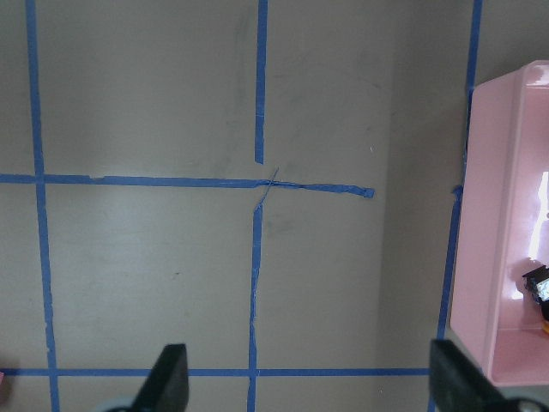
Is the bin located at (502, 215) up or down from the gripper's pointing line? up
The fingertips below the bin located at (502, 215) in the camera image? yes
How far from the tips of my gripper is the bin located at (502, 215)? 31.1 centimeters
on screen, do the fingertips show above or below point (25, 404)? above
